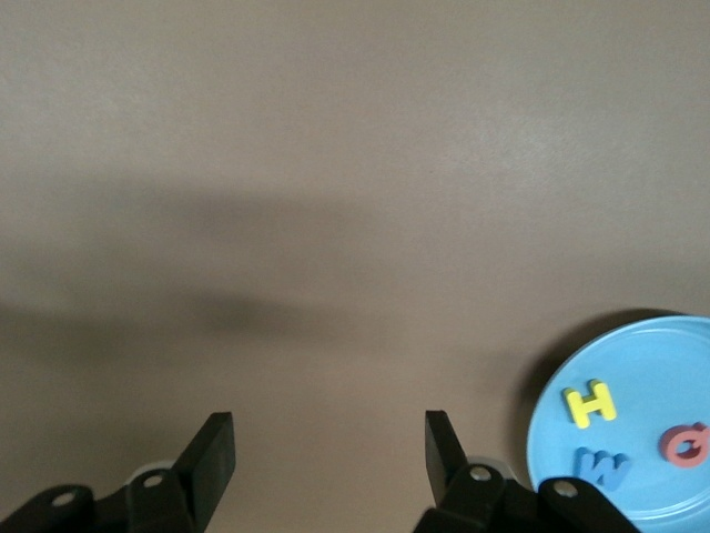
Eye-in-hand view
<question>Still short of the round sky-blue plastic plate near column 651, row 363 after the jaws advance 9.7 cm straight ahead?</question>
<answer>yes</answer>
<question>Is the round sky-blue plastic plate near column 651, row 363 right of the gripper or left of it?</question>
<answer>It's right for the round sky-blue plastic plate near column 651, row 363.</answer>
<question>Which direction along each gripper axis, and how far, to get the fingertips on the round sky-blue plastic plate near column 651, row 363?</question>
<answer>The fingertips will meet the round sky-blue plastic plate near column 651, row 363 after a gripper-frame move of 23.4 cm right, 3.0 cm down and 15.2 cm forward.</answer>
